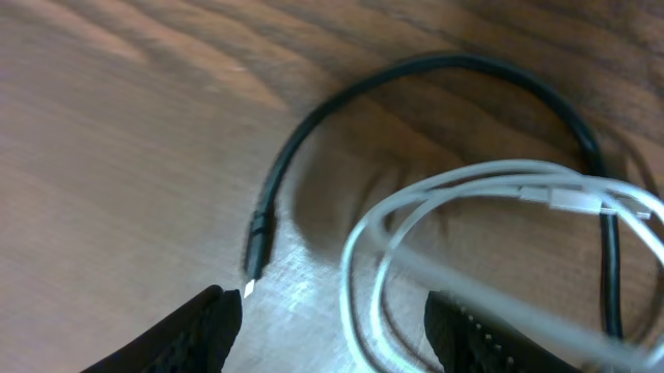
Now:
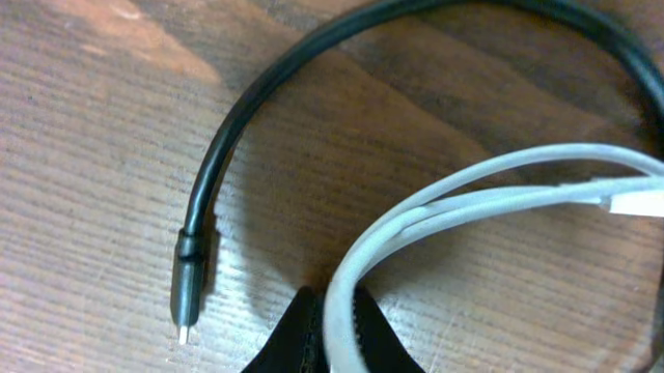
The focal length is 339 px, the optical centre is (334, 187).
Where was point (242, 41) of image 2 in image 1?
[304, 87]
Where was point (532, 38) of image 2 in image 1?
[493, 89]
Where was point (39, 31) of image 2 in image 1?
[181, 78]
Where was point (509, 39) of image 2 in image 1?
[477, 90]
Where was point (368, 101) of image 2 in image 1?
[383, 126]
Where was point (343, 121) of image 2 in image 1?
[366, 139]
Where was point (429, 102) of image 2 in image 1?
[424, 128]
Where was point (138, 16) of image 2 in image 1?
[241, 69]
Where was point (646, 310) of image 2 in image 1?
[591, 291]
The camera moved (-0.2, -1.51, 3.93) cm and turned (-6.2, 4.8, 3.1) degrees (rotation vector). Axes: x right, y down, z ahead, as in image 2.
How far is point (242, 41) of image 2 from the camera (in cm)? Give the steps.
Same point in image 1: (304, 87)
Lens distortion: small
With the camera's turn undone = (304, 87) rotated by (6.2, -4.8, -3.1) degrees = (267, 47)
Shift in x = 267 − 242 = 25 px
Pixels from centre = 267 − 334 = -67 px
Depth = (focal length × move right − pixels from centre × move ahead) ÷ shift = (339 × (-0.2) − (-67) × 3.93) ÷ 25 = (-67.8 − (-263.31)) ÷ 25 = 195.51 ÷ 25 = 7.8 cm
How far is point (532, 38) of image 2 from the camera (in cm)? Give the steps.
Same point in image 1: (493, 89)
Lens distortion: small
With the camera's turn undone = (493, 89) rotated by (6.2, -4.8, -3.1) degrees = (459, 44)
Shift in x = 459 − 532 = -73 px
Pixels from centre = 459 − 334 = 125 px
Depth = (focal length × move right − pixels from centre × move ahead) ÷ shift = (339 × (-0.2) − 125 × 3.93) ÷ (-73) = (-67.8 − 491.25) ÷ (-73) = -559.05 ÷ (-73) = 7.7 cm
